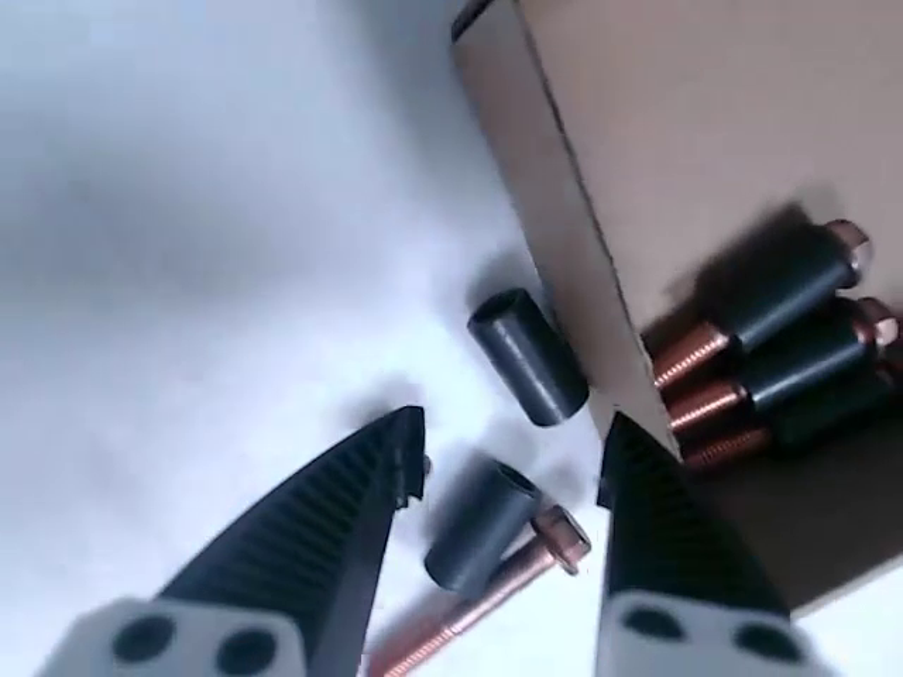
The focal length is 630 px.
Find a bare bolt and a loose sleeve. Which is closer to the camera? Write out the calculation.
Bare bolt: at (487, 600), depth ≈ 17.7 cm
Loose sleeve: at (526, 351), depth ≈ 15.6 cm
Compare the depths: 15.6 < 17.7
Answer: loose sleeve
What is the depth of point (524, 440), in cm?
17.9
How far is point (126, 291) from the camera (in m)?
0.149
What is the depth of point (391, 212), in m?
0.158
